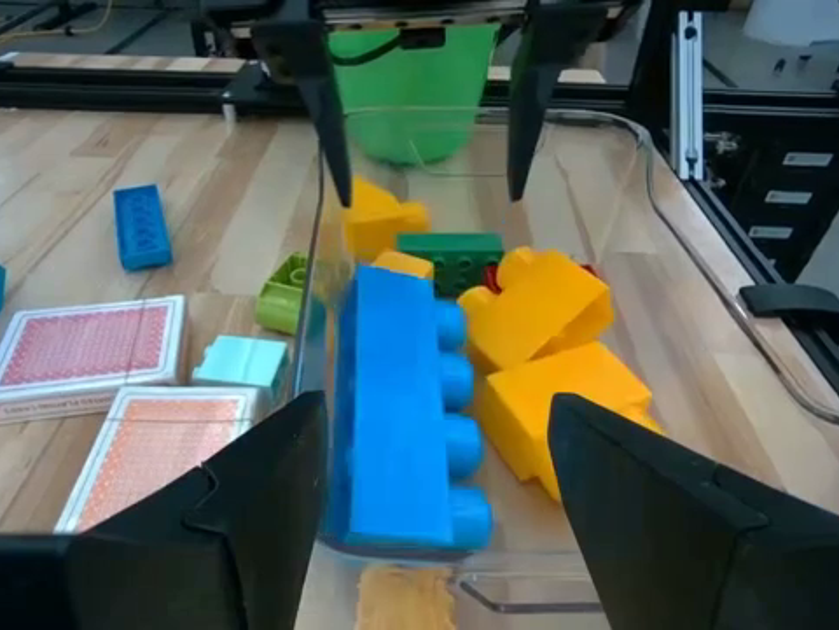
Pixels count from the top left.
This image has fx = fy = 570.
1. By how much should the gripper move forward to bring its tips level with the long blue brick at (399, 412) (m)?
0.101
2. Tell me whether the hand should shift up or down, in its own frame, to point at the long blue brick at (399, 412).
down
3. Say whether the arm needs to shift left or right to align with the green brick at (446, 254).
right
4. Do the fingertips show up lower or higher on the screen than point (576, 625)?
higher
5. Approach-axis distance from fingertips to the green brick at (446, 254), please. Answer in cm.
22.3
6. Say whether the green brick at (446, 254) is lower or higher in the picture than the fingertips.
higher
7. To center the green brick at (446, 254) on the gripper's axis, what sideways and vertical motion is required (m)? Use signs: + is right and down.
[0.020, 0.021]
